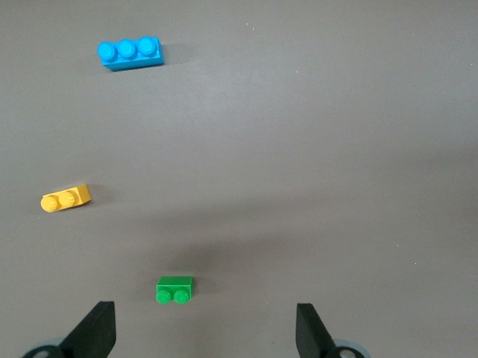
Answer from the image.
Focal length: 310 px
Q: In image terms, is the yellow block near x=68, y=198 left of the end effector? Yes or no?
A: Yes
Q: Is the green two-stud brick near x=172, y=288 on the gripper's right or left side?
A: left
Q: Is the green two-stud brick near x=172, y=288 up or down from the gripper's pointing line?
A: down
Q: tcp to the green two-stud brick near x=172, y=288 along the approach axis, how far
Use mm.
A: 380
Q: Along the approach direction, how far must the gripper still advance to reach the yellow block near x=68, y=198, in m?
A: 0.352
